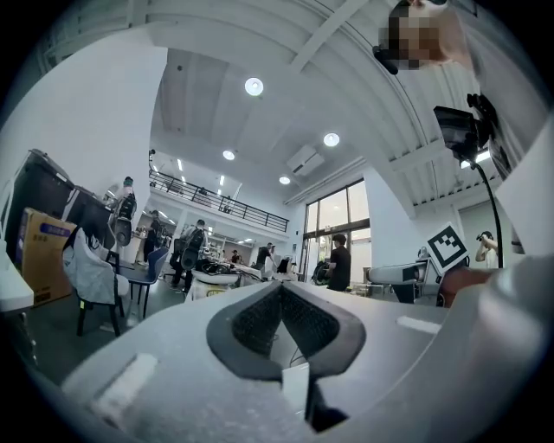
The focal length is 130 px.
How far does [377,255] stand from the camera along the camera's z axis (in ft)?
10.051

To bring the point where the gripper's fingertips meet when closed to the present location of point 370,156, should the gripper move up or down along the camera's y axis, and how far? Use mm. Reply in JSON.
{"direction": "up", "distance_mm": 874}

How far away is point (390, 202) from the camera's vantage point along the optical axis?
3.129 m

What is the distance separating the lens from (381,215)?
3.303 meters

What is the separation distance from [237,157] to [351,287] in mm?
7314

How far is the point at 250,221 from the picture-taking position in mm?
6424

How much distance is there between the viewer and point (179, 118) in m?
4.267

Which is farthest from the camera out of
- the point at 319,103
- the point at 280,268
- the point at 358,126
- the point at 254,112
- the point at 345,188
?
the point at 280,268

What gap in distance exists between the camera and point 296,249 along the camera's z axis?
6.315 metres

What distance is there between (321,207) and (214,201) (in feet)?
17.240

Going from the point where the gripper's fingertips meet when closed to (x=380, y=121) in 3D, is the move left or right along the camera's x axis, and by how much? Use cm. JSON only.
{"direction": "right", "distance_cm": 119.9}

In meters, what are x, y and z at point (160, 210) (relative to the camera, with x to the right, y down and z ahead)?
(-5.428, -0.339, 4.801)

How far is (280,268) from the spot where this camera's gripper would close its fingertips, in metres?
6.527

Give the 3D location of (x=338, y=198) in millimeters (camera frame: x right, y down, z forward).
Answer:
(2587, -852, 5400)

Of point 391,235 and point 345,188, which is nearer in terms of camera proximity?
point 391,235

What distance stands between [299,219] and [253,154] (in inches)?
161.25

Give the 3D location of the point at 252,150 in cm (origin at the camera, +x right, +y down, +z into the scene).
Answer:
(-130.2, -324.0, 586.0)

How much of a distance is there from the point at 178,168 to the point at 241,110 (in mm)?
4879

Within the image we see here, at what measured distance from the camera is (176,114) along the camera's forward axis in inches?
160.92

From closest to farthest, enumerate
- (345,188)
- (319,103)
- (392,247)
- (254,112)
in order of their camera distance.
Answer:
(319,103) < (392,247) < (254,112) < (345,188)

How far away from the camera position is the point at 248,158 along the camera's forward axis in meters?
6.283

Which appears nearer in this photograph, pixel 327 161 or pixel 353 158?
pixel 353 158

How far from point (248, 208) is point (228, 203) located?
3.476ft

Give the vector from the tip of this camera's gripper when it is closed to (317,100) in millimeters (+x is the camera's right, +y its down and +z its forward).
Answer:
(346, -1153, 851)

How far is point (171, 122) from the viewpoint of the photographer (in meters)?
4.402

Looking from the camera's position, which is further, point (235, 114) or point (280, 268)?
point (280, 268)

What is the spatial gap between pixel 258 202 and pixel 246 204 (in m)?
0.787
